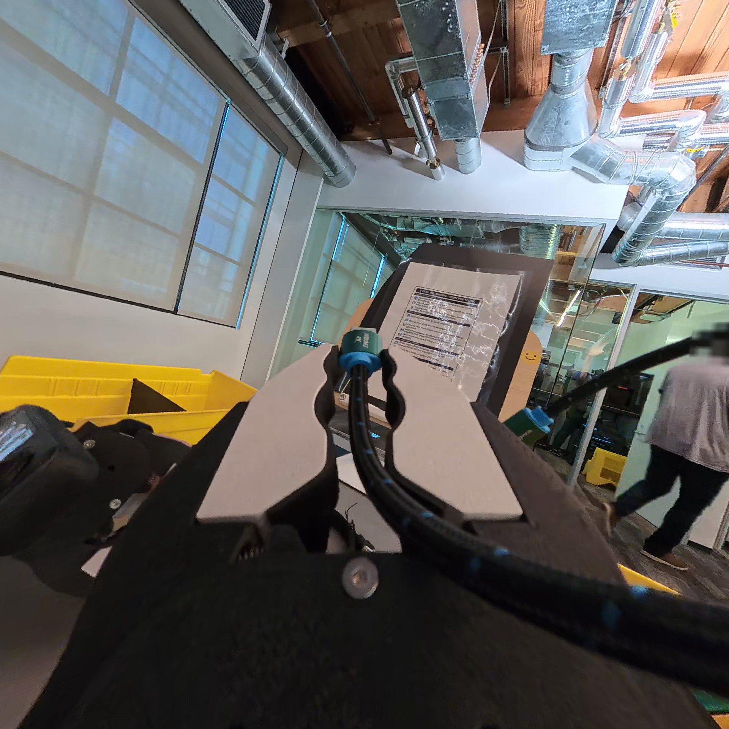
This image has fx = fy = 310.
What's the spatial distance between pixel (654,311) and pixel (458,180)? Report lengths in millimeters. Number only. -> 4013
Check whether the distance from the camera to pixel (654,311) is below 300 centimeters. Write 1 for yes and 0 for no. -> 0
